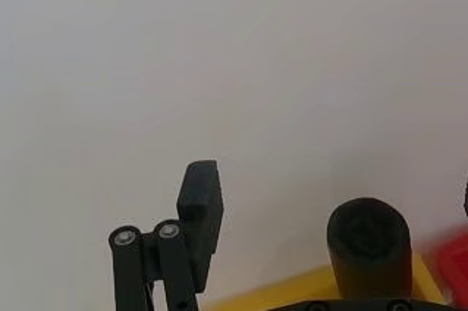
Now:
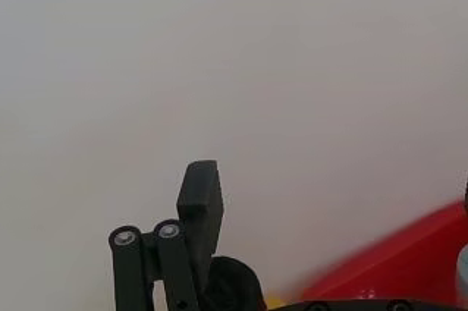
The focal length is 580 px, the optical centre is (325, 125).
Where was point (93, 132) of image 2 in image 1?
[260, 62]
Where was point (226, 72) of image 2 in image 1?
[394, 10]
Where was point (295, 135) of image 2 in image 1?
[455, 83]
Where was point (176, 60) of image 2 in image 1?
out of view
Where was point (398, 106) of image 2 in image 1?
out of view
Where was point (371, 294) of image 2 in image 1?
out of view
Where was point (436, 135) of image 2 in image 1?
out of view
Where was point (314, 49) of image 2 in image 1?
out of view
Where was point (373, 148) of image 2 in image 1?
out of view
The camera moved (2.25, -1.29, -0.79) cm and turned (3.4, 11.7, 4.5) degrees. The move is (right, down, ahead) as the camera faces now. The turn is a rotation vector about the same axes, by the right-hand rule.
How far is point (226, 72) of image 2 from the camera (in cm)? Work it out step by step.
In image 1: (394, 10)
Lens distortion: small
With the camera's turn undone = (394, 10) rotated by (-3.4, -11.7, -4.5) degrees = (267, 45)
Parallax in x = 267 - 226 = 41 px
Pixels from centre = 267 - 325 = -58 px
Depth = (focal length × move right - pixels from centre × move ahead) / parallax = (580 × 2.25 - (-58) × (-0.79)) / 41 = (1305 - 45.82) / 41 = 1259.18 / 41 = 30.7 cm
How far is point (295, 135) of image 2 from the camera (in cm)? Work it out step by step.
In image 1: (455, 83)
Lens distortion: small
With the camera's turn undone = (455, 83) rotated by (-3.4, -11.7, -4.5) degrees = (332, 113)
Parallax in x = 332 - 295 = 37 px
Pixels from centre = 332 - 325 = 7 px
Depth = (focal length × move right - pixels from centre × move ahead) / parallax = (580 × 2.25 - 7 × (-0.79)) / 37 = (1305 - (-5.53)) / 37 = 1310.53 / 37 = 35.4 cm
